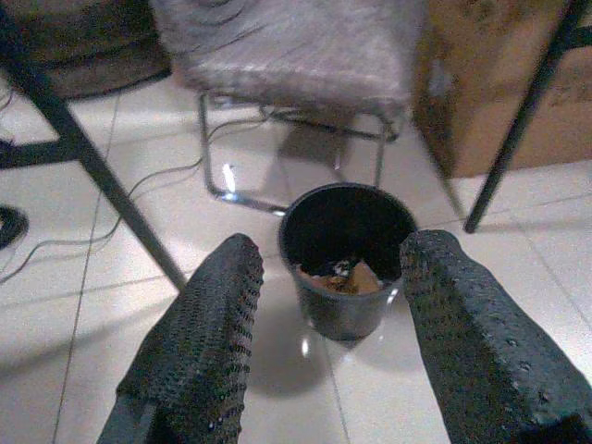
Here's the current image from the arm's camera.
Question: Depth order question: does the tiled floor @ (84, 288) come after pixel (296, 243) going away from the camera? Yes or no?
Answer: Yes

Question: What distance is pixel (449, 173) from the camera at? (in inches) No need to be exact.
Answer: 41 in

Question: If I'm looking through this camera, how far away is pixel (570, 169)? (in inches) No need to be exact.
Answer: 41 in

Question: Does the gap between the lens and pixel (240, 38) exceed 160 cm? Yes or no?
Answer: No

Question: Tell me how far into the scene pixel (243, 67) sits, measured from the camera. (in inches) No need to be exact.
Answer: 27 in

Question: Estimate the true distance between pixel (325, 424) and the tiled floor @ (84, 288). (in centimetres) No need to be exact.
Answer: 64 cm

